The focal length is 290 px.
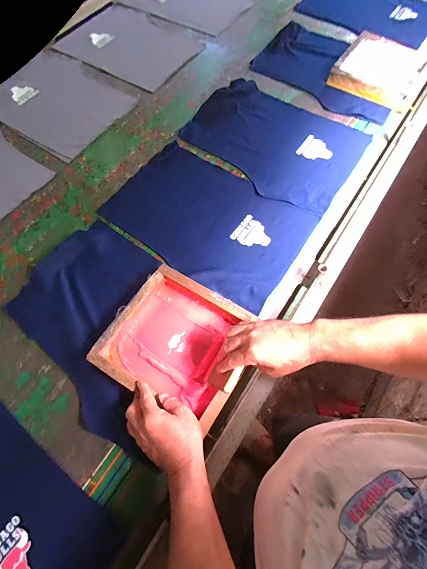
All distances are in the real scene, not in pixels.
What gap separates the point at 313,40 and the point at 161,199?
832mm

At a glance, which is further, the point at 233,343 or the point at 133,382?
the point at 133,382

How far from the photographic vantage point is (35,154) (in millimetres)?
820

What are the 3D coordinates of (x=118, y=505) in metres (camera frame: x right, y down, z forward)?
(-0.167, 0.387, 0.490)

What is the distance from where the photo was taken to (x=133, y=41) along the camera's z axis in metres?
1.049

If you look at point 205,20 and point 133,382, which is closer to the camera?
point 133,382

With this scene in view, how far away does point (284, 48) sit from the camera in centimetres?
101.5

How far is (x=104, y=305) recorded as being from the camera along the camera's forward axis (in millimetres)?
626

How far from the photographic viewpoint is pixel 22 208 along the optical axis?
742 mm

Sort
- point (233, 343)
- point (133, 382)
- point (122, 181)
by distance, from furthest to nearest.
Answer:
point (122, 181) → point (133, 382) → point (233, 343)

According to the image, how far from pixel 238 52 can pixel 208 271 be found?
86.6 cm

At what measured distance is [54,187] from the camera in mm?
769

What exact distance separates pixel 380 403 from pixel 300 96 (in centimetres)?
114.7

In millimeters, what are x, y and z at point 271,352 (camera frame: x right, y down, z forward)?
(85, 102, 433)

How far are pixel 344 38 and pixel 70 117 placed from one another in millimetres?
985

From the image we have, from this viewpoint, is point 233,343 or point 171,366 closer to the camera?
point 233,343

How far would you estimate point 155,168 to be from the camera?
80.7 cm

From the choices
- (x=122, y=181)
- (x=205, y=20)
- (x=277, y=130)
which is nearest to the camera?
(x=122, y=181)

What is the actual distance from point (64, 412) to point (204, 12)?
137.5cm

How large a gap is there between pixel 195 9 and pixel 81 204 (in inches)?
36.26

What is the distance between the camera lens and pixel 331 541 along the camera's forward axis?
10.77 inches

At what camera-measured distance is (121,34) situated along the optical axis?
1072 mm

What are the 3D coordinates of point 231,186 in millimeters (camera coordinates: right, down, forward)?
(44, -252, 767)
